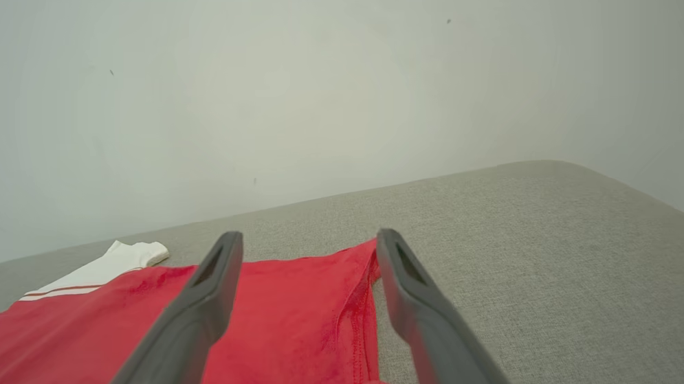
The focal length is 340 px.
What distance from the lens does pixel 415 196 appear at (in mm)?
440

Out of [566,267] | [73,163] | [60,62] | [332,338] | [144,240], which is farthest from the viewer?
[73,163]

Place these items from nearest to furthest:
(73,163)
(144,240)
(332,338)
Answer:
(332,338) → (144,240) → (73,163)

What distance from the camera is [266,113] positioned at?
2.003 feet

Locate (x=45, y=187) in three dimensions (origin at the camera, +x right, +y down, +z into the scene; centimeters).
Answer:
(-60.0, -1.3, 63.3)

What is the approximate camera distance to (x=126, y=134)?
0.609 m

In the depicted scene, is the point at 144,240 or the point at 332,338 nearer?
the point at 332,338

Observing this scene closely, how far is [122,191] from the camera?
64.4 centimetres

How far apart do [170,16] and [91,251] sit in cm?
39.2

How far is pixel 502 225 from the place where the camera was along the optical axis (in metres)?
0.342

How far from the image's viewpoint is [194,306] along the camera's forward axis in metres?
0.075

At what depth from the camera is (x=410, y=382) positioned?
0.201m

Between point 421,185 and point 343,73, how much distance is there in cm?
24.9

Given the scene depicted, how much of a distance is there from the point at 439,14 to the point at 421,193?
0.314 metres

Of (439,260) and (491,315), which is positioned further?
(439,260)

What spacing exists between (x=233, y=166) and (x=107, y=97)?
0.247 metres

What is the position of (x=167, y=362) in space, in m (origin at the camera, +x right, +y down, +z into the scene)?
(-0.034, 0.033, 0.060)

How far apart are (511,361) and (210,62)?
0.595m

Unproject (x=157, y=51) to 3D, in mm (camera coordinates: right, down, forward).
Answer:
(-311, -236, 568)

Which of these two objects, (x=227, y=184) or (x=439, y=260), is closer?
(x=439, y=260)

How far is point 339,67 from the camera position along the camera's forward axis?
59.1cm

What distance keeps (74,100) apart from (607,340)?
79.5 centimetres

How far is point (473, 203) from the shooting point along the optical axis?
1.287ft
